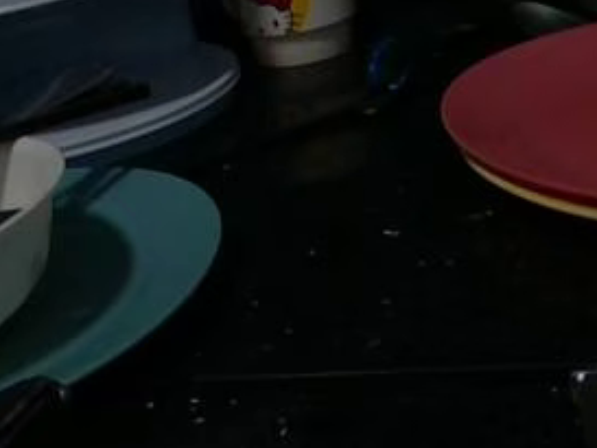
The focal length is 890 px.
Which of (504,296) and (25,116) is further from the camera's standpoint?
(25,116)

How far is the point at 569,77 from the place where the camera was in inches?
17.99

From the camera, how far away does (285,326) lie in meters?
0.315

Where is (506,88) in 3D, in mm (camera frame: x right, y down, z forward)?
(101, -65, 442)

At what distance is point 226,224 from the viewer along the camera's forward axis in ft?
1.332

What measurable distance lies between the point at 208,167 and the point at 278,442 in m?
0.245

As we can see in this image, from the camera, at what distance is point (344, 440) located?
0.826 feet

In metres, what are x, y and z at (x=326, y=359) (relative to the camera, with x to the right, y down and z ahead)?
(0.009, 0.044, 0.291)

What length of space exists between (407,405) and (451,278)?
0.245 feet

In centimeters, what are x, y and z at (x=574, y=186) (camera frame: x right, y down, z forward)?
(9.7, -1.3, 32.0)

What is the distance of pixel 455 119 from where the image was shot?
39.9 cm

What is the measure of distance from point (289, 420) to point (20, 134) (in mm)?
201

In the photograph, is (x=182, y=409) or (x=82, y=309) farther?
(x=82, y=309)

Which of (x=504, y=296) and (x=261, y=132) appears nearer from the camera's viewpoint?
(x=504, y=296)

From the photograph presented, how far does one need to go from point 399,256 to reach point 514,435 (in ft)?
0.384

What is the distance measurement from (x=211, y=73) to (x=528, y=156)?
0.262m

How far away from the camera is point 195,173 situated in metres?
0.471

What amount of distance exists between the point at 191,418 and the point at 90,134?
0.268 m

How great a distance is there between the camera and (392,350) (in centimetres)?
28.9

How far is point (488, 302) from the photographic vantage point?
30.6 cm

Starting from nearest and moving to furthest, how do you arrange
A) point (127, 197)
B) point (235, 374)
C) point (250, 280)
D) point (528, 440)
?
point (528, 440) < point (235, 374) < point (250, 280) < point (127, 197)

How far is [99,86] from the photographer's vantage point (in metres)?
0.417

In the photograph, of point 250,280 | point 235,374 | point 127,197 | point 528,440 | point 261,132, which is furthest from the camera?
point 261,132
